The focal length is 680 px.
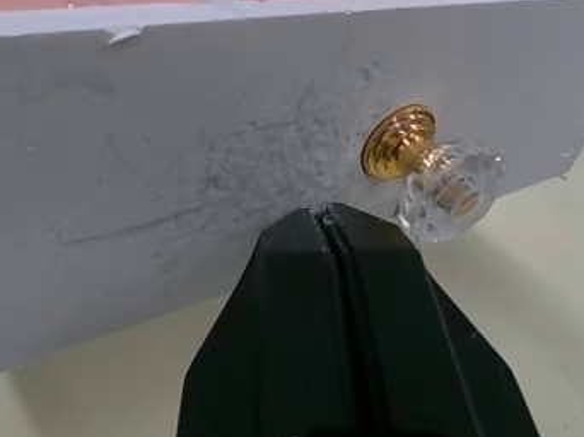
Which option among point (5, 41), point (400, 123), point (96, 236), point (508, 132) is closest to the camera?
point (5, 41)

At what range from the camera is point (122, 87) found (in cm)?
7.0

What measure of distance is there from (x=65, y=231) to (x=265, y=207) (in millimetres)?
29

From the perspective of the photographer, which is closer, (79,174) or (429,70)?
(79,174)

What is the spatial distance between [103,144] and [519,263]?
0.593 feet

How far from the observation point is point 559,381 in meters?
0.186

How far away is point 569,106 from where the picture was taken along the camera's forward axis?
0.134m

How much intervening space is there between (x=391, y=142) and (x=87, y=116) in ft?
0.160

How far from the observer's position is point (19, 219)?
7.3cm

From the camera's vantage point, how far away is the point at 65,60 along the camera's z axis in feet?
0.210

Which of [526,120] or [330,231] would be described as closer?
[330,231]

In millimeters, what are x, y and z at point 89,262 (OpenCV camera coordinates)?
(-25, 5, 83)

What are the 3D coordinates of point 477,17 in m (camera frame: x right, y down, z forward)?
(0.027, -0.030, 0.098)

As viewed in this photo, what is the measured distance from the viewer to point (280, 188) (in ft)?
0.313

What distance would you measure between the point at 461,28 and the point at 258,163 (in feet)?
0.121

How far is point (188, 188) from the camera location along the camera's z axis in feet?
0.278

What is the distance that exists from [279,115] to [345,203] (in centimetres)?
2.6

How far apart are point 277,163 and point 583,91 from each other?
2.92 inches

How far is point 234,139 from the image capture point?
84mm

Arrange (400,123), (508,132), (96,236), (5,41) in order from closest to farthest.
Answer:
(5,41) → (96,236) → (400,123) → (508,132)

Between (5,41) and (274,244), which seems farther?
(274,244)

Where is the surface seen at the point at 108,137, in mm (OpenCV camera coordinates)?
(-20, -9, 73)

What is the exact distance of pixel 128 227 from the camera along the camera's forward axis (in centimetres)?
8.3
